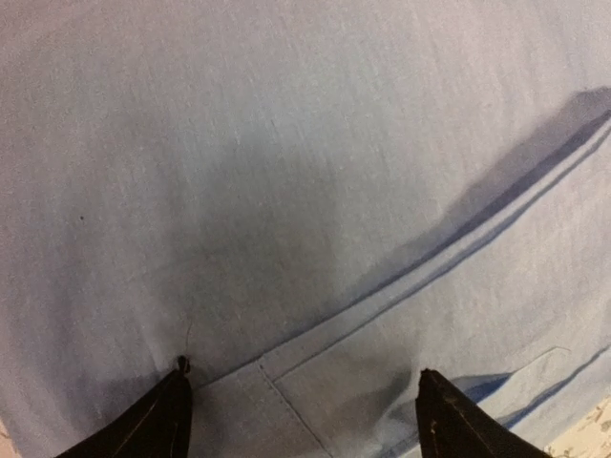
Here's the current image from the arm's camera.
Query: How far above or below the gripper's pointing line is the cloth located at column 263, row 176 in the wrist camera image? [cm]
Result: 6.2 up
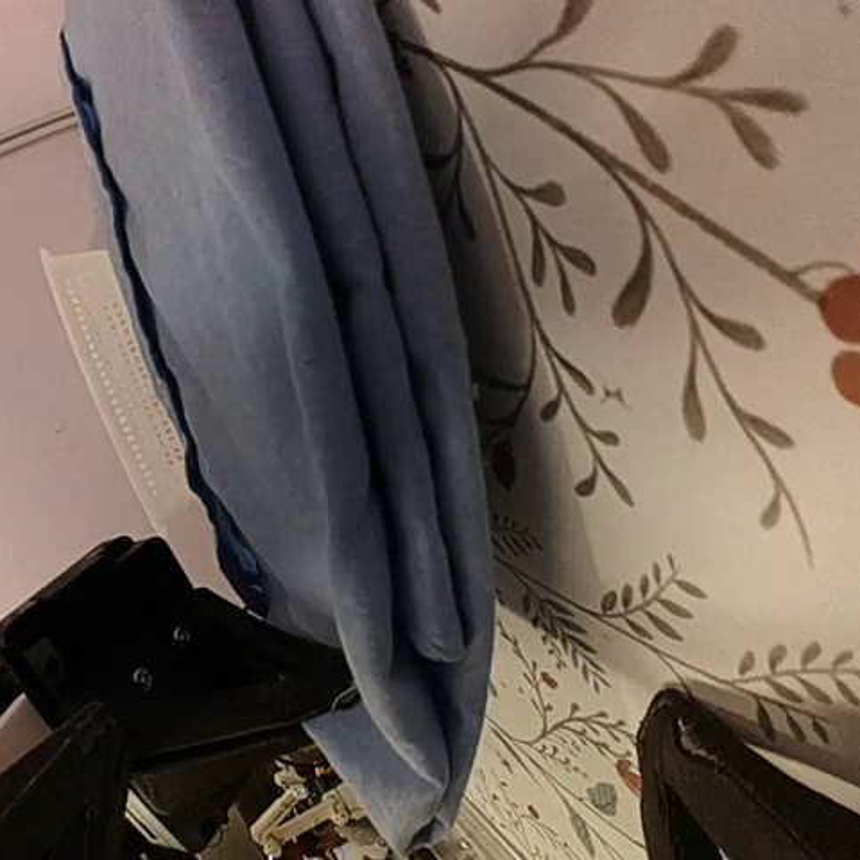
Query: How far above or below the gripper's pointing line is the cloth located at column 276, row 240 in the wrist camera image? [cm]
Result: 7.6 up
